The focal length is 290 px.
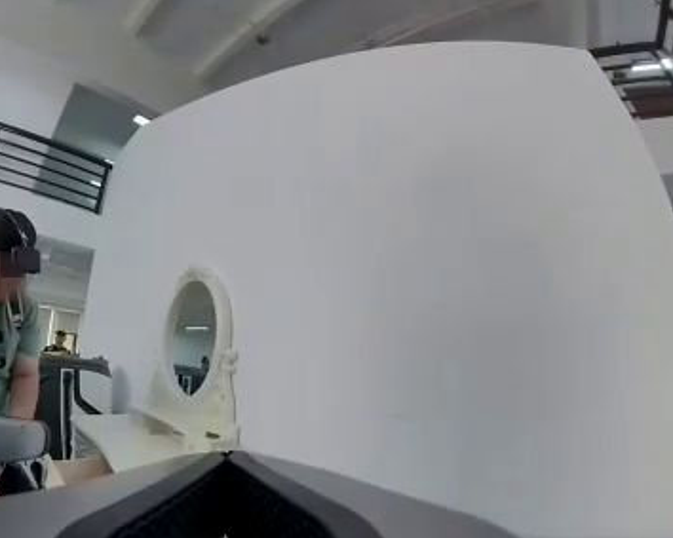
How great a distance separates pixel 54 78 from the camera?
2535mm

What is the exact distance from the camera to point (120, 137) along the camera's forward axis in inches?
142.46

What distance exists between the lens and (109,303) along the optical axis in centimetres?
187.5

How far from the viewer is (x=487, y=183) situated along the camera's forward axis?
2.661 feet

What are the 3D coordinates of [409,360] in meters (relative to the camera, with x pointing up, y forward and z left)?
(-0.233, 0.766, -0.202)

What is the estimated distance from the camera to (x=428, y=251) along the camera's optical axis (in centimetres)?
83.6

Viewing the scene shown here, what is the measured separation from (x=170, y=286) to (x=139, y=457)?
3.204 ft

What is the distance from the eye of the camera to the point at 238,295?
113.8cm

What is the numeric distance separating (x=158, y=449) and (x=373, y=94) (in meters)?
1.595

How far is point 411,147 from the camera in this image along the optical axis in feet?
3.130

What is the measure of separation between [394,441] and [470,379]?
25.2 centimetres

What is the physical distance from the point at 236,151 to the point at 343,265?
0.940 metres

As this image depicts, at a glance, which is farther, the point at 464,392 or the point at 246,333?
the point at 246,333

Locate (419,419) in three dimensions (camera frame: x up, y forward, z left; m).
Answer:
(-0.370, 0.703, -0.232)

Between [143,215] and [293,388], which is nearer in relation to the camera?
[293,388]

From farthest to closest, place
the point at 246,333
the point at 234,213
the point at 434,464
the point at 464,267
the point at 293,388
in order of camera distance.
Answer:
the point at 234,213 → the point at 246,333 → the point at 293,388 → the point at 464,267 → the point at 434,464

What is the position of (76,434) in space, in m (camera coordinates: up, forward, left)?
(-0.748, 0.803, 1.146)

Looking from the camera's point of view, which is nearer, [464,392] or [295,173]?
[464,392]

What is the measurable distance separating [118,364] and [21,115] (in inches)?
147.32

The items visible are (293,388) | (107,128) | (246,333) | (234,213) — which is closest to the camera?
(293,388)

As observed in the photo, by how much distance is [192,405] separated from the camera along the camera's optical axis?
1.033m

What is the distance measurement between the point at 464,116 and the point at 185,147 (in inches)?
67.61

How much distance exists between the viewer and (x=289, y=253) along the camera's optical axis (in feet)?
3.509
